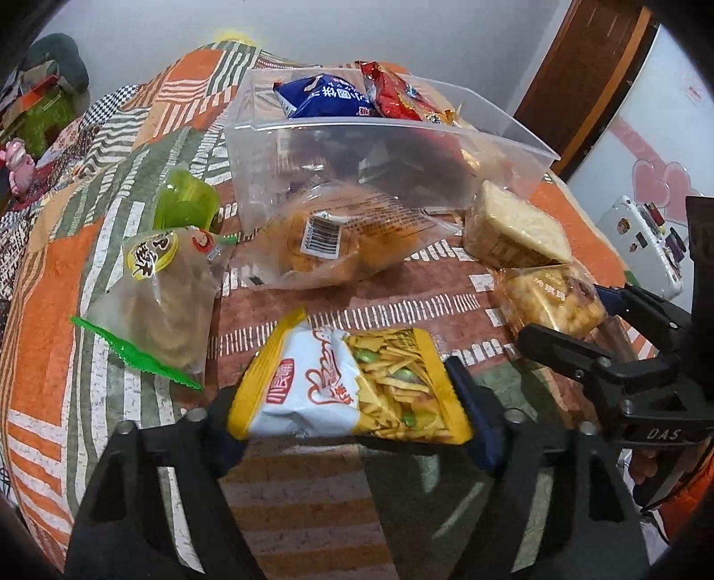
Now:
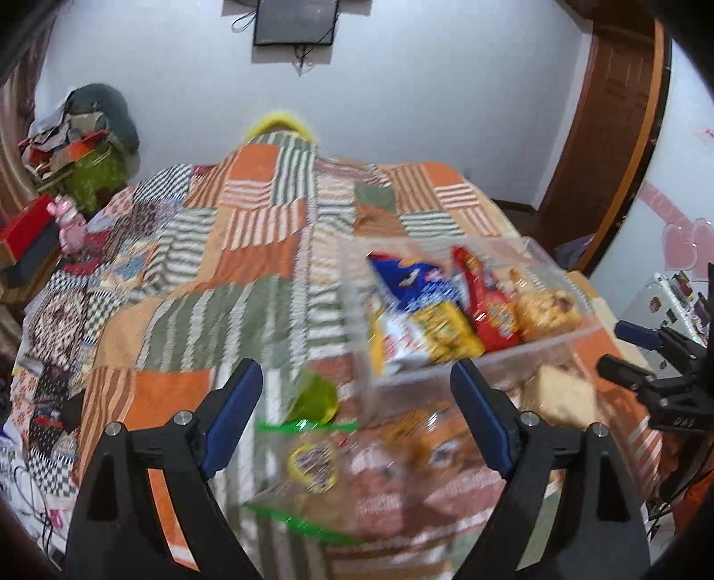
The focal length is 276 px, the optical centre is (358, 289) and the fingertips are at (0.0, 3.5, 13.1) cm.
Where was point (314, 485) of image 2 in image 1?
[137, 268]
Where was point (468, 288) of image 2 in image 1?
[379, 88]
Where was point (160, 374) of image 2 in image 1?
[67, 238]
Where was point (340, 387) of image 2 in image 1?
[228, 206]
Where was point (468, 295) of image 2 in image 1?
[379, 93]
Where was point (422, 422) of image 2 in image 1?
[301, 193]
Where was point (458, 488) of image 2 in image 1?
[369, 319]
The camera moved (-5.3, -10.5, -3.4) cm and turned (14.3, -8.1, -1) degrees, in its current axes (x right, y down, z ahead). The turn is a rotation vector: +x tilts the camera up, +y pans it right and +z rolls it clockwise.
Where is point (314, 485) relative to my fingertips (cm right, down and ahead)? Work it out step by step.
In image 1: (137, 268)
Lens distortion: too large to triangulate
Estimated depth ≈ 13.6 cm
Right of the camera ≈ -2.7 cm
Down from the camera ≈ 12.0 cm
Offset = (right, down, depth) − fingertips = (-2.7, 12.0, 13.6) − (0.0, 3.5, 13.1) = (-2.7, 8.5, 0.5) cm
Would closing now pinch that exact spot? no
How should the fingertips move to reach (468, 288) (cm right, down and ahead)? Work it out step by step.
In image 1: (379, 88)
Lens distortion: too large to triangulate
Estimated depth ≈ 22.6 cm
Right of the camera ≈ 9.6 cm
Down from the camera ≈ -0.1 cm
Offset = (right, down, depth) − fingertips = (9.6, -0.1, 22.6) − (0.0, 3.5, 13.1) = (9.6, -3.6, 9.5) cm
Would closing now pinch that exact spot? no
